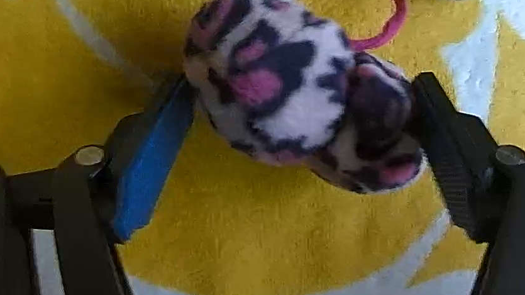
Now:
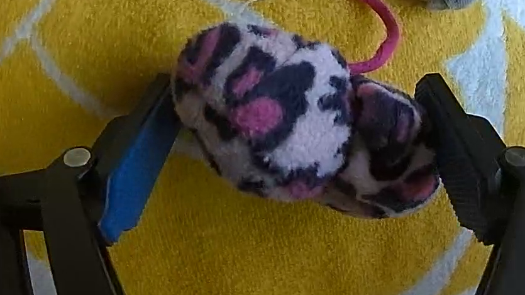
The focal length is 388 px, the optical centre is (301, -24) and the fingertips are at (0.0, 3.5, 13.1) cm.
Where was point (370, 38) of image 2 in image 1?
[376, 15]
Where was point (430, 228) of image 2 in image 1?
[412, 209]
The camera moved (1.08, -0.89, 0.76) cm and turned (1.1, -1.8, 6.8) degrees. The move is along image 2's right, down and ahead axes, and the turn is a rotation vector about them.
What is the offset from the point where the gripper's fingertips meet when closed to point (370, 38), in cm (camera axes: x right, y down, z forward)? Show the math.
In image 1: (376, 15)
Lens distortion: small
Corrected for the turn = (376, 15) rotated by (-1.1, 1.8, -6.8) degrees = (393, 13)
Disparity in y = 13 − 38 = -25 px
Pixels from centre = 13 − (-24) = 37 px
Depth = (focal length × move down − pixels from centre × move ahead) / disparity = (388 × (-0.89) − 37 × 0.76) / (-25) = (-345.32 − 28.12) / (-25) = -373.44 / (-25) = 14.9 cm
Right of the camera = (x − centre x) × depth / focal length = (370 − 301) × 14.9 / 388 = 2.6 cm
Down from the camera = (y − centre y) × depth / focal length = (38 − (-24)) × 14.9 / 388 = 2.4 cm
From the fingertips = (right, down, depth) − fingertips = (2.6, 2.4, 14.9) − (0.0, 3.5, 13.1) = (2.6, -1.1, 1.8) cm
Between the fingers? no
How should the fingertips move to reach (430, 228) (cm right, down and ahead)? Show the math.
In image 1: (412, 209)
Lens distortion: too large to triangulate
Depth by eye ≈ 13.4 cm
Right of the camera ≈ 5.5 cm
Down from the camera ≈ 10.8 cm
From the fingertips = (right, down, depth) − fingertips = (5.5, 10.8, 13.4) − (0.0, 3.5, 13.1) = (5.5, 7.3, 0.3) cm
Between the fingers? no
